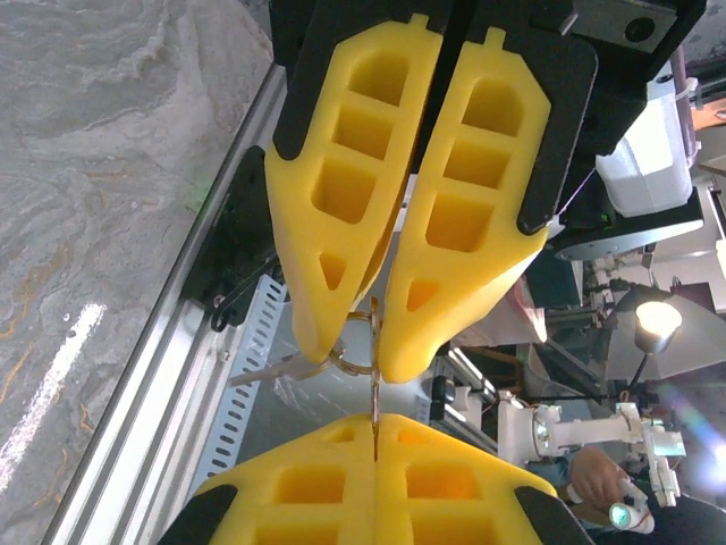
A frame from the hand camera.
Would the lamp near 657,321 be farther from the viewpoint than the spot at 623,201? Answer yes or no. yes
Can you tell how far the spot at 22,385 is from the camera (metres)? I'd say 0.288 metres.
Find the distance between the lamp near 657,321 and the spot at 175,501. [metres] I'd say 1.451 metres.
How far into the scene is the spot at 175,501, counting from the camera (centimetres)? Close to 36.0 centimetres.
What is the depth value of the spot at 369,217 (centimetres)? 8.1 centimetres or so.
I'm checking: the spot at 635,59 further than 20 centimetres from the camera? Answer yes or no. no
